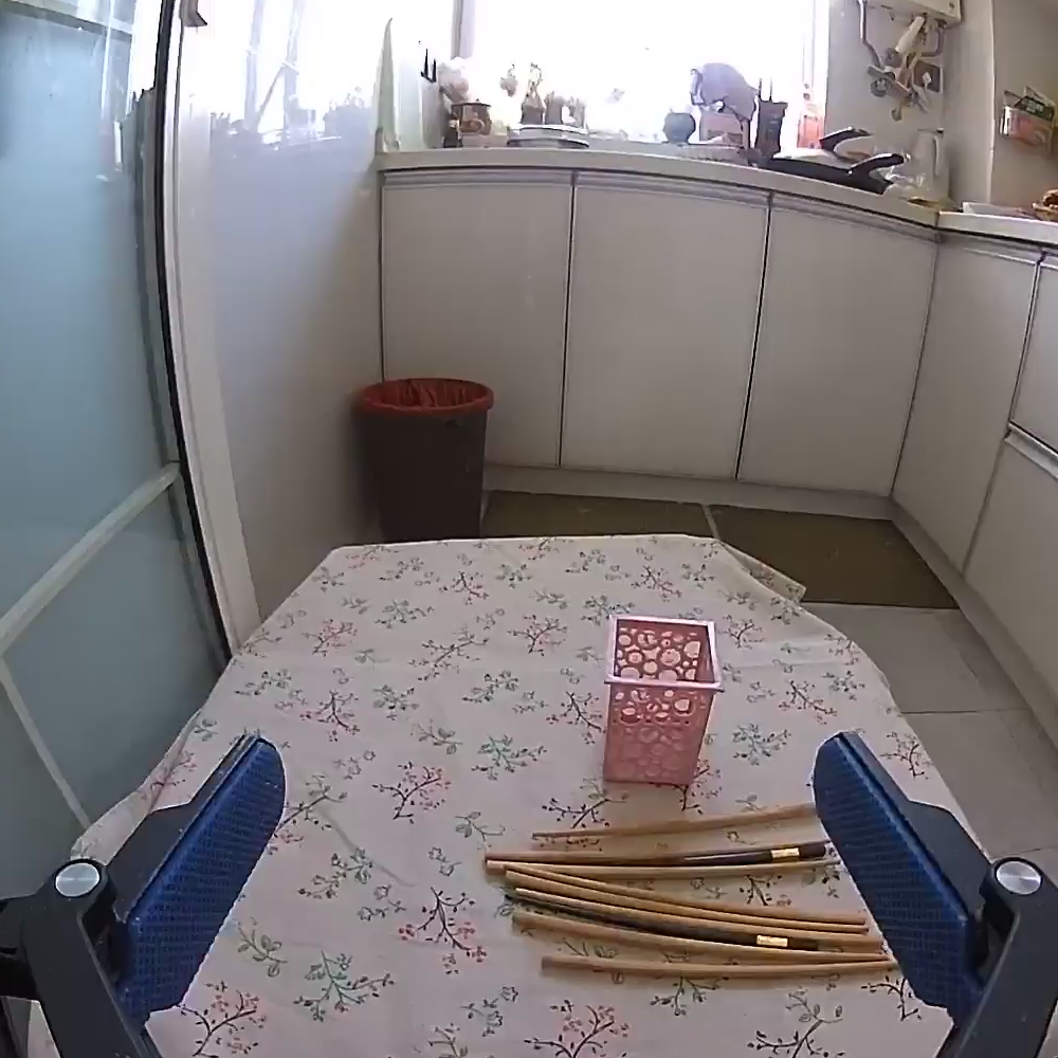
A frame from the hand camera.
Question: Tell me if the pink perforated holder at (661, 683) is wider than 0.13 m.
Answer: no

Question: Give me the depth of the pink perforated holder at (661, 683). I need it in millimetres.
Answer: around 409 mm

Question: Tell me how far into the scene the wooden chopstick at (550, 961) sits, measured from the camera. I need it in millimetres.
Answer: around 329 mm

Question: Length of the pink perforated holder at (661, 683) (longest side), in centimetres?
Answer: around 12.1 cm

